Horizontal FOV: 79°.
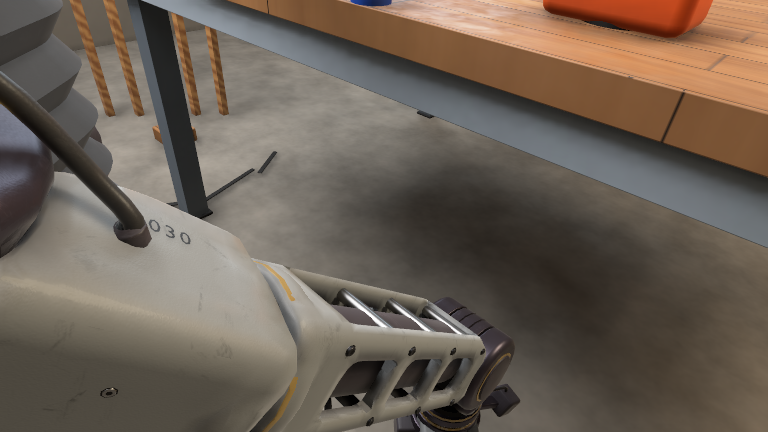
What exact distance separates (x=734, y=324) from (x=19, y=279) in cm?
162.3

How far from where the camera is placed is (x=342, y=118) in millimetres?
2282

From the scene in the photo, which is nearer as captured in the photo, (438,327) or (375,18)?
(438,327)

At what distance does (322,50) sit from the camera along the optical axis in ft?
2.364

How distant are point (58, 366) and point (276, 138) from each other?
2.034 metres

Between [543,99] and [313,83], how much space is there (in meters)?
2.327

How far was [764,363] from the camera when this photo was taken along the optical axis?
1.191 meters

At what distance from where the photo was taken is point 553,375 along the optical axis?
112.8 cm

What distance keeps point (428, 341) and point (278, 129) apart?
78.94 inches

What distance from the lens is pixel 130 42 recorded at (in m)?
3.094

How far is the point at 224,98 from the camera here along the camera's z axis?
2199 mm

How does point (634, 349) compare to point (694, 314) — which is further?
point (694, 314)

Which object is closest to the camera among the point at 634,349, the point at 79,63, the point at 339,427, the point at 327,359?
the point at 327,359

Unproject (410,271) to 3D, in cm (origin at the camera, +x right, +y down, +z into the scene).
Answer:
(8.0, 16.8, 140.5)

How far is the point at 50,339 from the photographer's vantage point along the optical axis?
4.33 inches

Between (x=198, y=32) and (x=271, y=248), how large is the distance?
2587mm

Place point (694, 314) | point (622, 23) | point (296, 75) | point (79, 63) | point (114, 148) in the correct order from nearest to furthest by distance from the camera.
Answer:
point (79, 63) < point (622, 23) < point (694, 314) < point (114, 148) < point (296, 75)

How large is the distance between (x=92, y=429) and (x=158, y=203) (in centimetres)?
7.4

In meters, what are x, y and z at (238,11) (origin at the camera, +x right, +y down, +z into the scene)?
(-0.261, -0.367, 0.831)

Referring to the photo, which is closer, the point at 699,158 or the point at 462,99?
the point at 699,158

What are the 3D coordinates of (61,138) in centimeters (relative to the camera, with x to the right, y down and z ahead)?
(-8.4, -2.0, 12.0)

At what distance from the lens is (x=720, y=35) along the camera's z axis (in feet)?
1.875

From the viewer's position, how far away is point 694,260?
151.9cm
